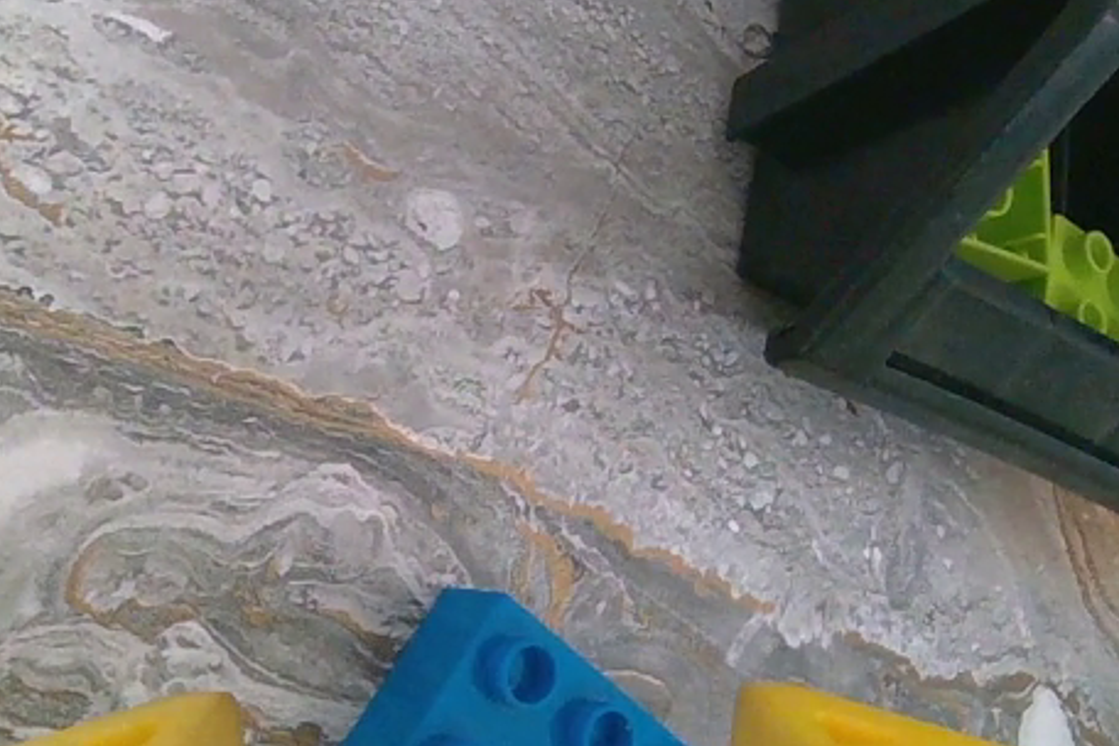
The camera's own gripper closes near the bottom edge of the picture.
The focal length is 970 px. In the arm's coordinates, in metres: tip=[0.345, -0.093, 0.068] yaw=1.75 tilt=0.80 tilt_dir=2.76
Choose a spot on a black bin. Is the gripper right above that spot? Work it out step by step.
Black bin: pixel (972, 3)
Going straight down, the gripper lands at: (305, 689)
Offset right in the image ≈ 0.078 m
Offset up in the image ≈ 0.099 m
Image right, in the arm's axes = (cos(yaw), sin(yaw)) = (cos(1.75), sin(1.75)) = (-0.178, 0.984)
Image up, in the arm's axes = (-sin(yaw), cos(yaw)) = (-0.984, -0.178)
Move = offset right · image right + offset up · image up = 0.078 · (-0.178, 0.984) + 0.099 · (-0.984, -0.178) = (-0.111, 0.059) m
New position = tip + move = (0.345, -0.093) + (-0.111, 0.059) = (0.234, -0.034) m
Length of the move = √((-0.111)² + 0.059²) = 0.126 m
Lined up (within 0.02 m)? 0.126 ≥ 0.02, so no
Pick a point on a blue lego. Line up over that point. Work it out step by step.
Blue lego: pixel (492, 739)
Going straight down, the gripper lands at: (305, 689)
Offset right in the image ≈ 0.020 m
Offset up in the image ≈ -0.006 m
Image right, in the arm's axes = (cos(yaw), sin(yaw)) = (cos(1.75), sin(1.75)) = (-0.178, 0.984)
Image up, in the arm's axes = (-sin(yaw), cos(yaw)) = (-0.984, -0.178)
Move = offset right · image right + offset up · image up = 0.020 · (-0.178, 0.984) + (-0.006) · (-0.984, -0.178) = (0.002, 0.021) m
New position = tip + move = (0.345, -0.093) + (0.002, 0.021) = (0.347, -0.072) m
Length of the move = √(0.002² + 0.021²) = 0.021 m
Already lined up (within 0.02 m)? 0.021 ≥ 0.02, so no
